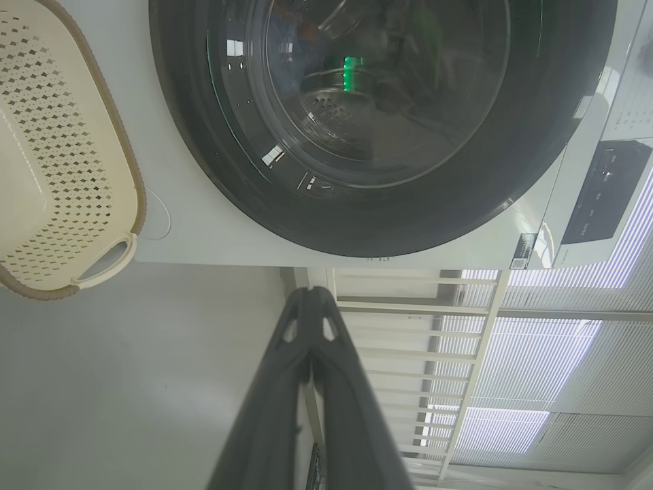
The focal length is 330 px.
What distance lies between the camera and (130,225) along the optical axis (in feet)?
1.409

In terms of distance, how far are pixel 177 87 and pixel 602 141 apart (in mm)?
479

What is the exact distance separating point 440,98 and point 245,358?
1039 millimetres

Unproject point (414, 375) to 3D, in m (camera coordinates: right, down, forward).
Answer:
(0.512, 0.761, 1.931)

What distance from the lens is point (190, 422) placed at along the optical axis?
2.607 ft

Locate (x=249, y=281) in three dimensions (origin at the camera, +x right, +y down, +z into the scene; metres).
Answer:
(-0.280, 0.135, 1.194)

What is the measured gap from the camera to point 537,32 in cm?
29.6

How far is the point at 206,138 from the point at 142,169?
0.482 ft

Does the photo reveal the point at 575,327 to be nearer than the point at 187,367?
No

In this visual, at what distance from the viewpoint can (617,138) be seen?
1.196ft

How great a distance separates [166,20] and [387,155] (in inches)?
11.05

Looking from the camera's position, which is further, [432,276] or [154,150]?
[432,276]

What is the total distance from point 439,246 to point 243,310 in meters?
0.821

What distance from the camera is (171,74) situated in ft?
1.112

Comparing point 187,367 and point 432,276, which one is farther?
point 432,276

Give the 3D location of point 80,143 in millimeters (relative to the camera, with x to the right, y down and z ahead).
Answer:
(-309, -128, 395)

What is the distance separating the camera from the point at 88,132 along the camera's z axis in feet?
1.273

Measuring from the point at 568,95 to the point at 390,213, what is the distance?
214mm

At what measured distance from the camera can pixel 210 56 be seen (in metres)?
0.339

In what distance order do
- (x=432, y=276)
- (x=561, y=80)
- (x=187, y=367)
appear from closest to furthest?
(x=561, y=80) → (x=187, y=367) → (x=432, y=276)

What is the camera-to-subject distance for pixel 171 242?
524mm

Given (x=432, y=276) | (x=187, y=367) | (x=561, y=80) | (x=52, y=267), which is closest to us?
(x=561, y=80)

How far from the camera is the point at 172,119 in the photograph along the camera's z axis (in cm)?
36.9
